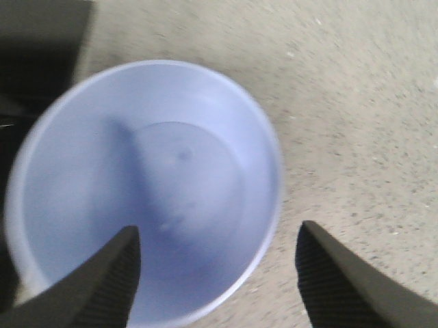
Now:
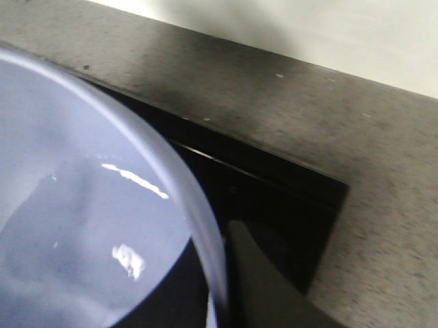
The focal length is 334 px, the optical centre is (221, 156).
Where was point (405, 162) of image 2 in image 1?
out of view
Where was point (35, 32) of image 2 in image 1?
out of view
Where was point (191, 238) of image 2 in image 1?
on the gripper
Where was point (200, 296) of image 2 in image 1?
on the gripper
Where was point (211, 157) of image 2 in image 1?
out of view
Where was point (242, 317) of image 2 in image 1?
on the gripper
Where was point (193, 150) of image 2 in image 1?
out of view
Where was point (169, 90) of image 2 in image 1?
out of view
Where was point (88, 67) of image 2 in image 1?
out of view
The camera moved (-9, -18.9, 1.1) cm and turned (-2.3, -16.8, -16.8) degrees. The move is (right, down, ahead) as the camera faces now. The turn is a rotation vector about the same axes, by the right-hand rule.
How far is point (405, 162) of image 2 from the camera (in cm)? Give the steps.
In image 1: out of view, so can't triangulate
Depth by eye ≈ 30.4 cm
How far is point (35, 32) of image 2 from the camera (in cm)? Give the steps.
In image 1: out of view, so can't triangulate
Depth by eye ≈ 47.3 cm
